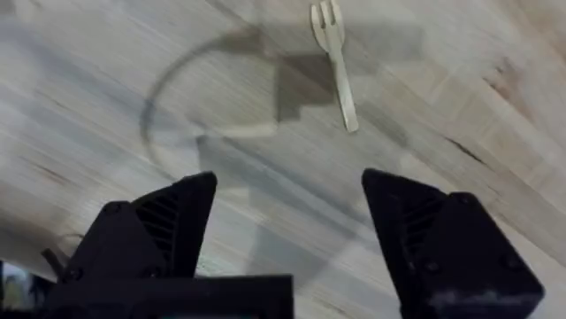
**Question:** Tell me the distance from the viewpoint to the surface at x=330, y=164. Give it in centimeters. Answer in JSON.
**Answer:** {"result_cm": 30.9}

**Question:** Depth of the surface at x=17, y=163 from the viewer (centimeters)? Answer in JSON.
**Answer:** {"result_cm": 27.9}

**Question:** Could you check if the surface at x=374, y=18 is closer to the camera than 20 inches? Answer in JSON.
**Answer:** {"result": true}

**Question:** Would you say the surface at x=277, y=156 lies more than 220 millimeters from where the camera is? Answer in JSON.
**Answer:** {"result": true}

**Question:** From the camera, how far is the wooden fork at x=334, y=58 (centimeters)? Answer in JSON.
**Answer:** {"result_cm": 26.8}

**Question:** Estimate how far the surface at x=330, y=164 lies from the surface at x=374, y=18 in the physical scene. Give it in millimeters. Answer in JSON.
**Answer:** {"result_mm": 133}

